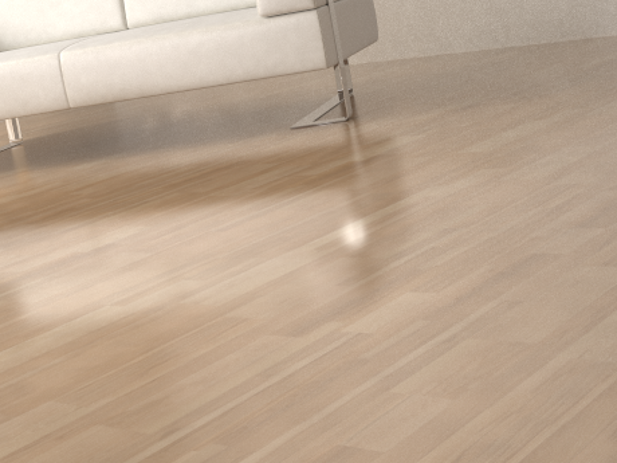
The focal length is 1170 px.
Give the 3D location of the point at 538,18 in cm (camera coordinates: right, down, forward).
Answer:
(99, -92, 504)

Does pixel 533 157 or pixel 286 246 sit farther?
pixel 533 157

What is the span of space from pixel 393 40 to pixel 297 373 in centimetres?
419

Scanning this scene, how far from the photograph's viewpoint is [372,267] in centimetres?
195

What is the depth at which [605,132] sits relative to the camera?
2.77 meters

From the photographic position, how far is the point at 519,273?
178 cm

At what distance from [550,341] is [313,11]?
226cm

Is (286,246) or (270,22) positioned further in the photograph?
(270,22)

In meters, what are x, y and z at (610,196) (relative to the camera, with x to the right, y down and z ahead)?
(0.54, -0.06, 2.14)

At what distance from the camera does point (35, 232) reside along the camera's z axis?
280cm

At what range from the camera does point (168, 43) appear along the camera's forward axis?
3682 millimetres

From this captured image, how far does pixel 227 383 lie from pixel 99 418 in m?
0.17

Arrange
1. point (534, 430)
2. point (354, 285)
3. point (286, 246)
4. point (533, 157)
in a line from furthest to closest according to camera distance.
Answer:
point (533, 157) > point (286, 246) > point (354, 285) > point (534, 430)

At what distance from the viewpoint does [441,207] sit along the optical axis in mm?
2299

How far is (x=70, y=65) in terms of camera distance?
3.78m

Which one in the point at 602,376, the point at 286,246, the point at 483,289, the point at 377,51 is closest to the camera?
the point at 602,376

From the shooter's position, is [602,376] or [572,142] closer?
[602,376]

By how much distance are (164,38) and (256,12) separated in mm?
308

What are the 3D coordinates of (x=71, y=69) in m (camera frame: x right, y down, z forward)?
(-0.77, -0.53, 3.78)

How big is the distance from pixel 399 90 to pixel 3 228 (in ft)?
6.04

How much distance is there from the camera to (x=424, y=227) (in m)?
2.16

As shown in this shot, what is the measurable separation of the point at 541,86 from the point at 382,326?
2.27 metres

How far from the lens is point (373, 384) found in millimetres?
1427
